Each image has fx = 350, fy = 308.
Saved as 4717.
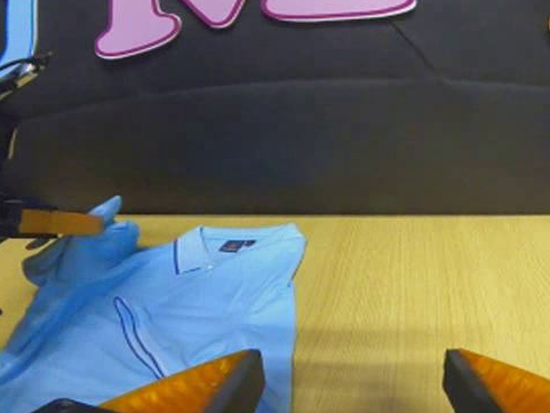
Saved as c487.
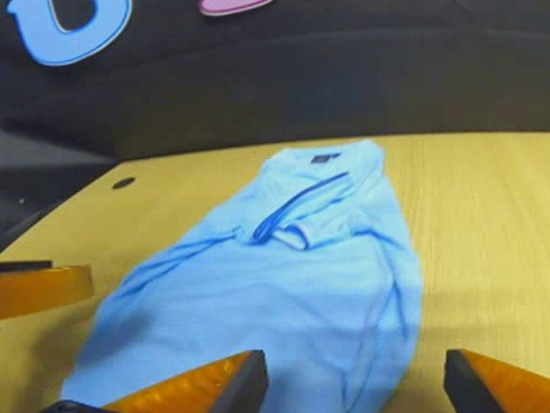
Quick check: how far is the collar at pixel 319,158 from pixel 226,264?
approximately 27.6 centimetres
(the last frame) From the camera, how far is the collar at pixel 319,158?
approximately 56.0 centimetres
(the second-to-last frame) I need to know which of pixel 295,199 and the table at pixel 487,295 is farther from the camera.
pixel 295,199
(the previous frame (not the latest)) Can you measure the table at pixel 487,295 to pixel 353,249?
approximately 17.2 centimetres
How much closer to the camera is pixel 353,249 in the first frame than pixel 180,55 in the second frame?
15.0 centimetres
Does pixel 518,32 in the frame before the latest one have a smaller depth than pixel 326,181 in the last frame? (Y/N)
Y
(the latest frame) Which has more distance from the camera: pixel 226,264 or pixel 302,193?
pixel 302,193
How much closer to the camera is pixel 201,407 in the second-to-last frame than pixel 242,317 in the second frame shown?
19.8 centimetres
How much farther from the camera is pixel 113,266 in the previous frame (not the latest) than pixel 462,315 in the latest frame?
19.2 centimetres
